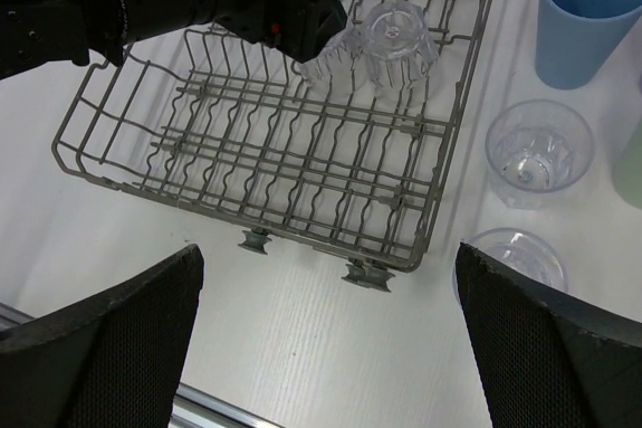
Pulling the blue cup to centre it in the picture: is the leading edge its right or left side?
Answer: Left.
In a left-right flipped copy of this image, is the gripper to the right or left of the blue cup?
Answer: Right.
